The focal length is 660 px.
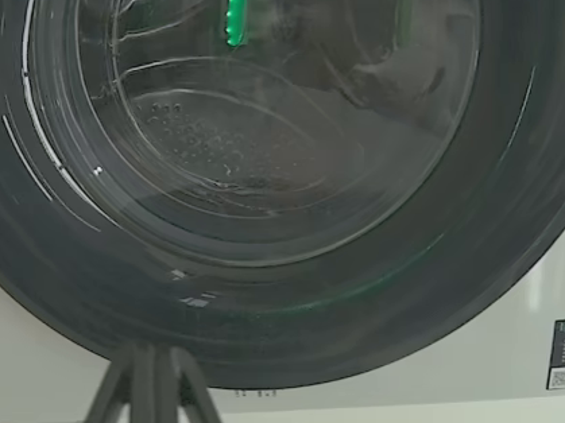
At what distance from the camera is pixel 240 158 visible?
18.72 inches

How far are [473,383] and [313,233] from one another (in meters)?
0.189

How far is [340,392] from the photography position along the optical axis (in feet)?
1.725

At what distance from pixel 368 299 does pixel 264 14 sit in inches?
7.96

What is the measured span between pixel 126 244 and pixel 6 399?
0.182m

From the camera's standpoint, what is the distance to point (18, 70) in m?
0.413

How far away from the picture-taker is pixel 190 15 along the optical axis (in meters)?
0.447

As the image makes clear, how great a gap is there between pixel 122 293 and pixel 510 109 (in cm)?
27.2

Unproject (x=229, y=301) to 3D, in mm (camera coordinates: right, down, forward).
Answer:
(-36, 64, 466)

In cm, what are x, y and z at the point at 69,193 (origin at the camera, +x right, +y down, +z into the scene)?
(-14.7, -1.4, 44.8)

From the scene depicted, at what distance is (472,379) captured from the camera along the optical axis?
54.3 centimetres

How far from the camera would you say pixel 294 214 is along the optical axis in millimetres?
483

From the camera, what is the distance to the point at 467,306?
0.469m

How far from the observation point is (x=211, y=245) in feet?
1.593

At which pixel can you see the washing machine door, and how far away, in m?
(263,81), 0.464 m
